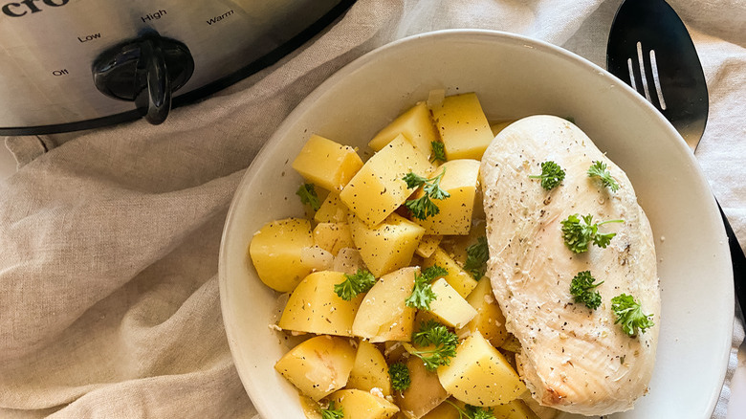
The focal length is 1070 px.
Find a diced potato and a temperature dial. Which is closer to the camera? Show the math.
Diced potato: pixel (383, 181), depth ≈ 57.6 cm
Temperature dial: pixel (144, 74), depth ≈ 49.8 cm
Comparison: 49.8 < 57.6
Closer: temperature dial
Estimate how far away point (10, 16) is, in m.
0.44
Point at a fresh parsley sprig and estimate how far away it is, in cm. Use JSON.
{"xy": [584, 232], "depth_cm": 53.6}
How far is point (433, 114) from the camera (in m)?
0.61
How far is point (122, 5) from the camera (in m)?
0.46
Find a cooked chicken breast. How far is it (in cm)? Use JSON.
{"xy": [547, 268], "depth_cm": 54.9}
